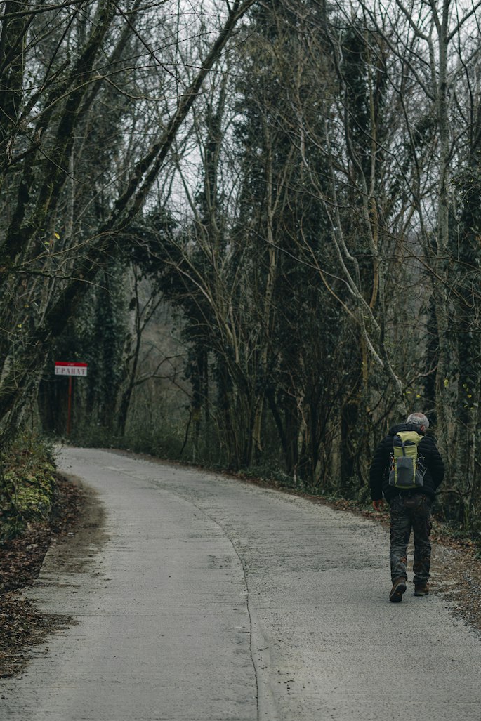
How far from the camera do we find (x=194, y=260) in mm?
31586

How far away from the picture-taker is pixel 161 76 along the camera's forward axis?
19542 mm

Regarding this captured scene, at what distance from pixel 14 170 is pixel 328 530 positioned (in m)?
8.11

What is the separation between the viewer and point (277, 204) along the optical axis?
26.7 meters

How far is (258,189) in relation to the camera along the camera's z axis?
28676 mm

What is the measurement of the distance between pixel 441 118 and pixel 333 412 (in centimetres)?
903

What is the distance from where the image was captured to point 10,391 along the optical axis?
1737 cm

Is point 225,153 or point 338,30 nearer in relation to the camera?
point 338,30

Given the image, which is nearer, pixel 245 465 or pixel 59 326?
pixel 59 326

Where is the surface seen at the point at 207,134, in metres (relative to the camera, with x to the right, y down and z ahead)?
(-0.95, -6.51, 29.64)

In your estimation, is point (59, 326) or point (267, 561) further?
point (59, 326)

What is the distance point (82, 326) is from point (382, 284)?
2170 cm

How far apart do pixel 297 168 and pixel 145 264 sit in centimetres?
1077

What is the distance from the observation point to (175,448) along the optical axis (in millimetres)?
36641

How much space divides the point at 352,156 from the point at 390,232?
1836 mm

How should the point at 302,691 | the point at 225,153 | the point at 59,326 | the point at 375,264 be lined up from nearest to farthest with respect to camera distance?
the point at 302,691, the point at 59,326, the point at 375,264, the point at 225,153

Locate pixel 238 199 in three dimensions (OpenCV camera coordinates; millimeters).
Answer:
(-59, -4644, 29702)

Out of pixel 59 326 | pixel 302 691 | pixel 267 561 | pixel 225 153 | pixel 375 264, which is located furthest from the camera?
pixel 225 153

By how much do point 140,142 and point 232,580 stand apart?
20468mm

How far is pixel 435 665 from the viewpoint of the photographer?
7684 mm

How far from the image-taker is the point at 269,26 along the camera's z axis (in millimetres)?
25567

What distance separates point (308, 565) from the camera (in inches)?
501

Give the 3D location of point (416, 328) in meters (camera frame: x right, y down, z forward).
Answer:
(4.31, -0.79, 25.16)
